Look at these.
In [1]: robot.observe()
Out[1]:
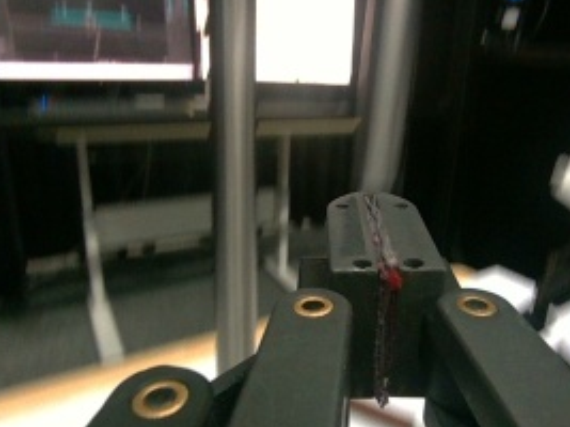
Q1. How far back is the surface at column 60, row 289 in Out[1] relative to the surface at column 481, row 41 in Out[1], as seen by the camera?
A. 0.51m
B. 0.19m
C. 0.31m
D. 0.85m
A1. A. 0.51m

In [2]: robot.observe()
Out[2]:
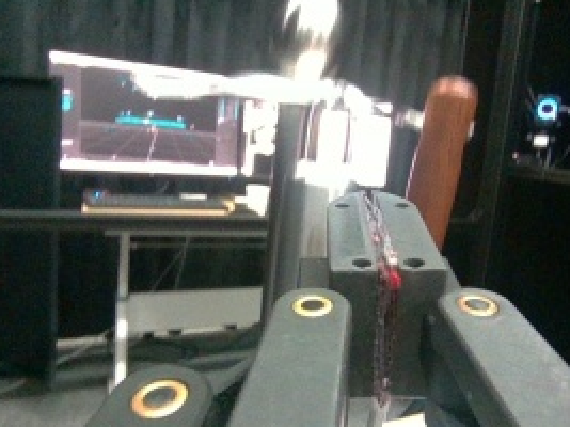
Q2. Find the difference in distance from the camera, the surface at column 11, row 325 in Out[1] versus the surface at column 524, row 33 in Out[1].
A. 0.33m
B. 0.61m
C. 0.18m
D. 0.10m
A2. A. 0.33m

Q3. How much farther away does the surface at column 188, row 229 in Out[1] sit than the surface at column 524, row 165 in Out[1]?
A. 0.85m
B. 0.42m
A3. B. 0.42m

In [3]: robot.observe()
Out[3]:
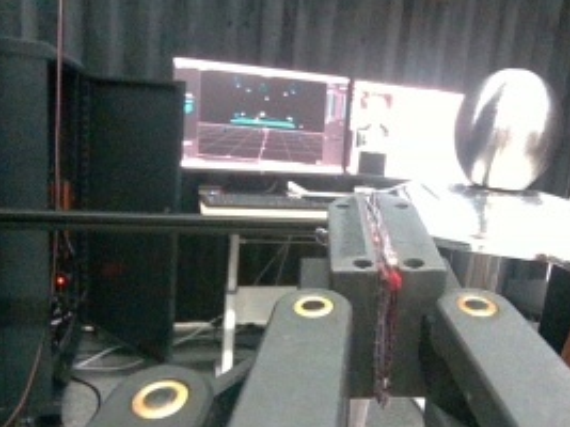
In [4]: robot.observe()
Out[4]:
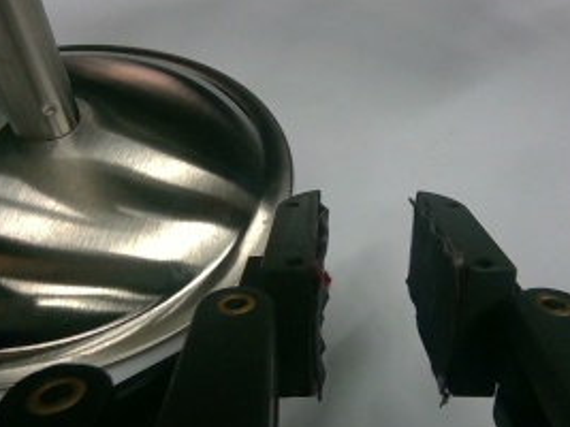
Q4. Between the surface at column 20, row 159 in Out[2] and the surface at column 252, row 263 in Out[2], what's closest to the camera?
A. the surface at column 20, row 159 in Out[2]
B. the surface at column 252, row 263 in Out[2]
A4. A. the surface at column 20, row 159 in Out[2]

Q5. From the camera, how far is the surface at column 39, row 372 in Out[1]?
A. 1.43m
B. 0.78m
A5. A. 1.43m

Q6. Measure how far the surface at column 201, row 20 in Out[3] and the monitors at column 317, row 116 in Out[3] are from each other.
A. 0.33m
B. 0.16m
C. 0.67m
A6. C. 0.67m

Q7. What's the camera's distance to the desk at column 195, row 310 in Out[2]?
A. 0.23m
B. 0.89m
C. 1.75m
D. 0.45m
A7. C. 1.75m

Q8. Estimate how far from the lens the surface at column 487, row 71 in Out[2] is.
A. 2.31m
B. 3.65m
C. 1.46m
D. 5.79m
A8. C. 1.46m

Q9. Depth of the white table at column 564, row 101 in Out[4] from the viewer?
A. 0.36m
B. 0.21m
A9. B. 0.21m

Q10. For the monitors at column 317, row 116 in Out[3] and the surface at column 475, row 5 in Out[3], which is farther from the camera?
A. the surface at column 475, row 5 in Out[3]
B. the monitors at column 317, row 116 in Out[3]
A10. A. the surface at column 475, row 5 in Out[3]

